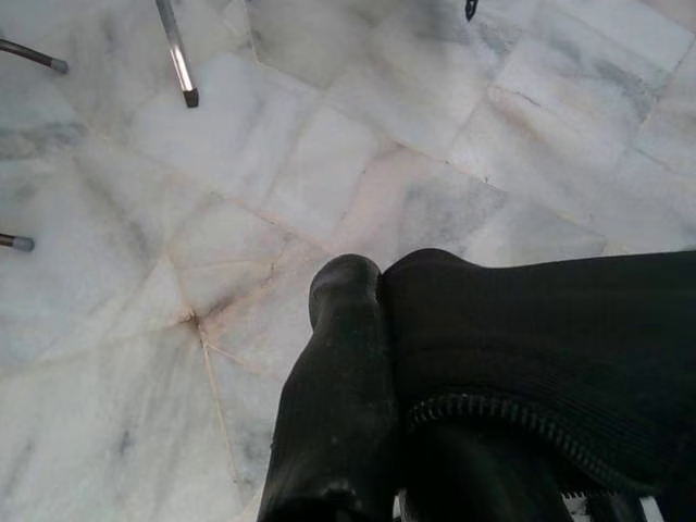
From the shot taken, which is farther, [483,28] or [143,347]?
[483,28]

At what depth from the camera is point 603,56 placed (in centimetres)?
82.0

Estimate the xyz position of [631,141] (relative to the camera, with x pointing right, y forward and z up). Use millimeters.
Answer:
(498, 761, 214)

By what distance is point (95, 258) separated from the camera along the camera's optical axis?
74.7 cm

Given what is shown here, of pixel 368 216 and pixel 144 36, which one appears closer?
pixel 368 216

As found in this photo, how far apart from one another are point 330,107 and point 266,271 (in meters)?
0.334

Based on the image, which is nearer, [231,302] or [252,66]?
[231,302]

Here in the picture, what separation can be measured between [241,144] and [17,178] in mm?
428

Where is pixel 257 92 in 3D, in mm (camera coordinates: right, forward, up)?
(-174, 830, 325)

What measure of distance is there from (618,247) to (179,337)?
0.725m

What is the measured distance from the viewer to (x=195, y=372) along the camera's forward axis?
691 mm

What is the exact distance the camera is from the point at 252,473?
0.642 metres

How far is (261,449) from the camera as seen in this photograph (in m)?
0.651

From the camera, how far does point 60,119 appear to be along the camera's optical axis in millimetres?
840

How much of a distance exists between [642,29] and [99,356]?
3.758ft

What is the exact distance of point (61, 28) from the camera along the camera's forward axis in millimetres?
904

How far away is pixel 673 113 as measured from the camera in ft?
2.545

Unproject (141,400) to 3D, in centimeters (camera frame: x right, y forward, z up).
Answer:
(-32.3, 68.0, -21.5)

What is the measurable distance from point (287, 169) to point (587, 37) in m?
0.633

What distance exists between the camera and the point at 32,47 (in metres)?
0.893

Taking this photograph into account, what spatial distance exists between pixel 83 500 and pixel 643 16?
1.290 metres
